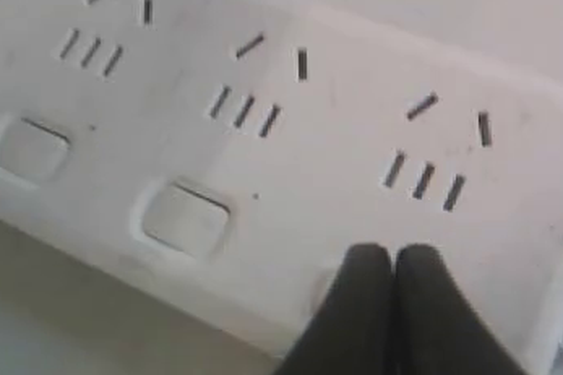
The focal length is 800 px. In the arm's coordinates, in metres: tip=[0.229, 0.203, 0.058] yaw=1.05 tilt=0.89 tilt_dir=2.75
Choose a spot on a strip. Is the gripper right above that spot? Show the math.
Strip: at (348, 94)
Spot straight below the gripper: (401, 373)
Gap right in the image ~ -0.007 m
Gap up in the image ~ 0.044 m
Image right, in the arm's axes = (cos(yaw), sin(yaw)) = (cos(1.05), sin(1.05)) = (0.498, 0.867)
Image up, in the arm's axes = (-sin(yaw), cos(yaw)) = (-0.867, 0.498)
Move = gap right * image right + gap up * image up = -0.007 * (0.498, 0.867) + 0.044 * (-0.867, 0.498) = (-0.042, 0.016) m
Goal = tip + move = (0.229, 0.203) + (-0.042, 0.016) = (0.187, 0.219) m
Distance to move = sqrt((-0.042)**2 + 0.016**2) = 0.045 m
Lined up (within 0.02 m)? 0.045 >= 0.02, so no
